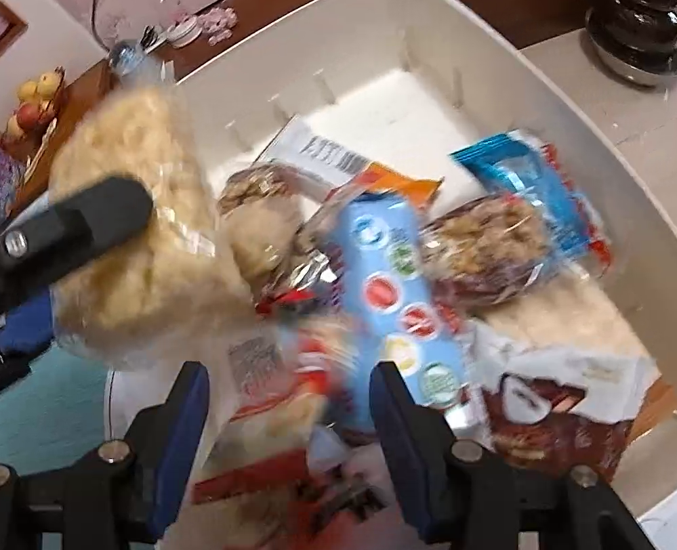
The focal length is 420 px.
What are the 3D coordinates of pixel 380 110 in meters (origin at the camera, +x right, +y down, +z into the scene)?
(0.033, -0.119, 0.286)

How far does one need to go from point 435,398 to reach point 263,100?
9.26 inches

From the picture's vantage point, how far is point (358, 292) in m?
0.166

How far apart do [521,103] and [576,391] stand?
0.465 feet

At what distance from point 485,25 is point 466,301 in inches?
5.57

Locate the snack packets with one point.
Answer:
(283, 427)

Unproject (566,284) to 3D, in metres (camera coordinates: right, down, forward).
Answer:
(0.100, 0.005, 0.162)

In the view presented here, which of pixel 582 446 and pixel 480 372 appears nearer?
pixel 582 446

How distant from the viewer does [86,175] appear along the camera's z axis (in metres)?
0.119

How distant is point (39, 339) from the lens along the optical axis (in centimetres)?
11.6

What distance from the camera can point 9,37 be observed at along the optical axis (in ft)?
2.406

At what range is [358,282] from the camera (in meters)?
0.168

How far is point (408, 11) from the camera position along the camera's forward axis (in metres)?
0.237

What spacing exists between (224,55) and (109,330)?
208 millimetres

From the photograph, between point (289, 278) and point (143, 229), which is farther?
point (289, 278)

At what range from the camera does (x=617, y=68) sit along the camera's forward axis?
0.904 metres

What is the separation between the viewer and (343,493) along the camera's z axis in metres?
0.108
